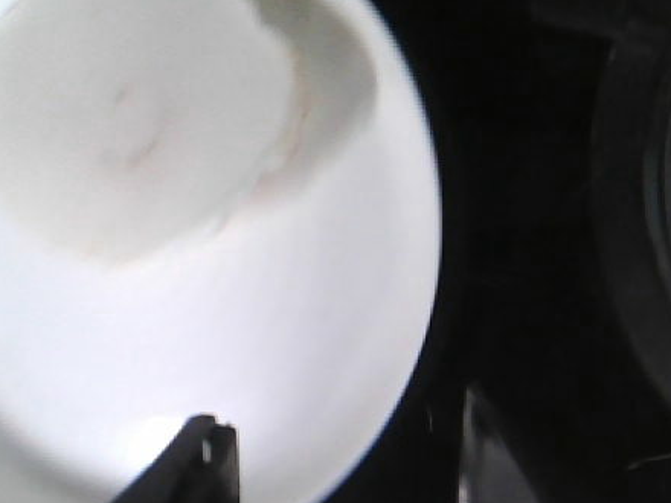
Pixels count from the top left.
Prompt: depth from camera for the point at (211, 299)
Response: 20.9 centimetres.

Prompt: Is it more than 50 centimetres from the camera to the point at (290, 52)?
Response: No.

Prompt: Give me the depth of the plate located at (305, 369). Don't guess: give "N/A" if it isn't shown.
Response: 20.0 centimetres.

